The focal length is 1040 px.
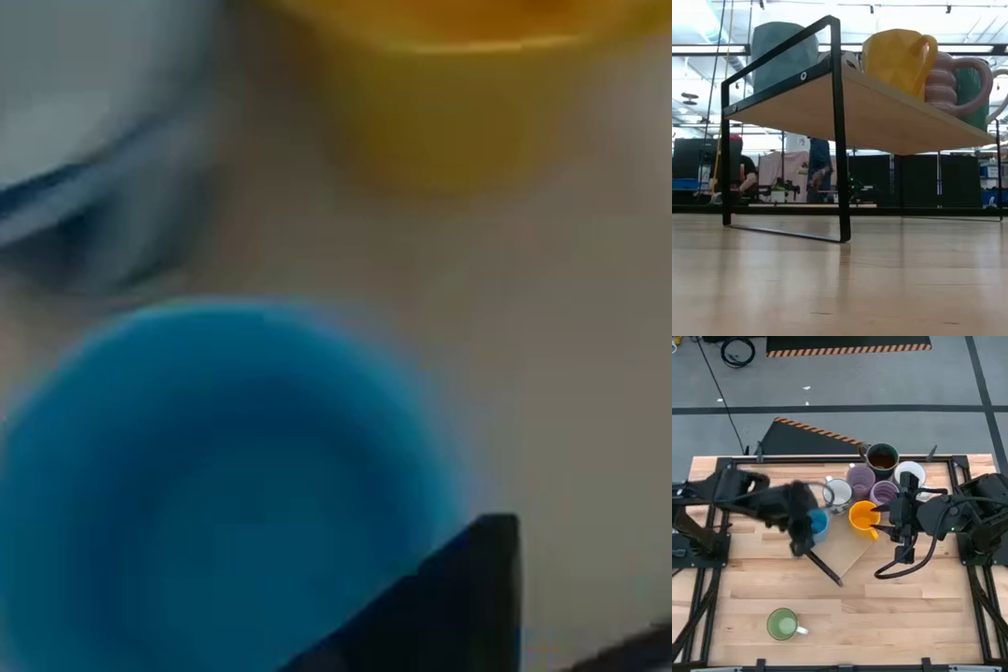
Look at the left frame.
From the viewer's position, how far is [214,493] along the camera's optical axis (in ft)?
0.81

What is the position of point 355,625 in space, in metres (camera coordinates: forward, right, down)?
(0.080, 0.002, 0.022)

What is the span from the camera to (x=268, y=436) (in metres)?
0.24

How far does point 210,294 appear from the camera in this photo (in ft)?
1.00

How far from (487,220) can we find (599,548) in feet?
0.33

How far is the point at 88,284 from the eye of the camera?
0.26m

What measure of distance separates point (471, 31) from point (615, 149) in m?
0.06

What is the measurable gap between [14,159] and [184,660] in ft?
0.36

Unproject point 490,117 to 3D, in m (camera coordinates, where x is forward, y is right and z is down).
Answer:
(0.250, 0.037, -0.052)

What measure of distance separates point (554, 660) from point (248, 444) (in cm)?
10.5

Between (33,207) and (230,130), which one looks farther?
(230,130)

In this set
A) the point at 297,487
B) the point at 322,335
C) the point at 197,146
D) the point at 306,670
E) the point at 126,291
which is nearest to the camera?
the point at 306,670

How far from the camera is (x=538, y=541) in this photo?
0.935 feet

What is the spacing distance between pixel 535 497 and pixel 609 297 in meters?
0.06

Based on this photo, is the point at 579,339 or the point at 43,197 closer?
the point at 43,197

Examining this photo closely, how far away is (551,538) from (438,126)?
0.381ft

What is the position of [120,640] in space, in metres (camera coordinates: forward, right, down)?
(0.221, -0.042, 0.062)

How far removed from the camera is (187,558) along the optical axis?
246 millimetres

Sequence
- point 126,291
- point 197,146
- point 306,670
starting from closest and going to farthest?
point 306,670 < point 197,146 < point 126,291

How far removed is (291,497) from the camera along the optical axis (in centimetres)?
24.6

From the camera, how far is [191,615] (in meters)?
0.24

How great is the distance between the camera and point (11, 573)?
0.20 m

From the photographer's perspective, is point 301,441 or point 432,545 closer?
point 432,545
